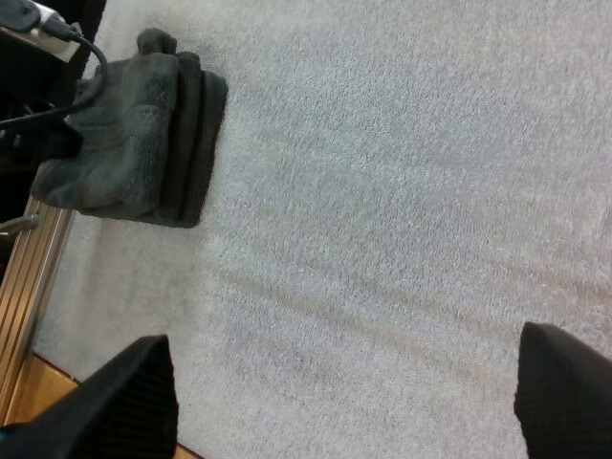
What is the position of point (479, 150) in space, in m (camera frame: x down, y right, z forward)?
(-0.061, 0.115, 0.402)

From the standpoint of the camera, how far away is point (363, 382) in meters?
0.41

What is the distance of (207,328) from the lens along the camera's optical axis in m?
0.51

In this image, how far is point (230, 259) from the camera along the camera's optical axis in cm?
51.0

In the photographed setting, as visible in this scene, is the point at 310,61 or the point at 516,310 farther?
the point at 310,61

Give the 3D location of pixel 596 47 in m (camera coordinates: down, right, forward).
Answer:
(-0.122, 0.180, 0.373)

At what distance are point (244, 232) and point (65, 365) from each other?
26.0 centimetres

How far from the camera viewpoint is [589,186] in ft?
1.17

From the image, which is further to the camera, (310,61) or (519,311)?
(310,61)

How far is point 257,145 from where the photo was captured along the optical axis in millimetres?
520

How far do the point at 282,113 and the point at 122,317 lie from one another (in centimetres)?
25.4

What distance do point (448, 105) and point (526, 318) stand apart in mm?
162

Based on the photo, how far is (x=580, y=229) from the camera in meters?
0.35

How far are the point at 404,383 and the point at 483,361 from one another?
0.184ft

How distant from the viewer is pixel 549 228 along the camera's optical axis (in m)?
0.36

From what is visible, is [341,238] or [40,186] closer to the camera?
[341,238]

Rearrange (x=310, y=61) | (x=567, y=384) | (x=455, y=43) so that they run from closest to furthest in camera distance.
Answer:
(x=567, y=384), (x=455, y=43), (x=310, y=61)

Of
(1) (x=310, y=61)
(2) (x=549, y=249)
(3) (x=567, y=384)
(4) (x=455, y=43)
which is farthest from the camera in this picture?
(1) (x=310, y=61)

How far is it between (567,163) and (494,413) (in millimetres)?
162

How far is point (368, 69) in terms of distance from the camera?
47.0cm

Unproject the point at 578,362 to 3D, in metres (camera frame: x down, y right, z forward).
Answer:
(0.019, 0.040, 0.089)

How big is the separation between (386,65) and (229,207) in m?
0.18

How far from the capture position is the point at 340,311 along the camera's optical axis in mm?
437
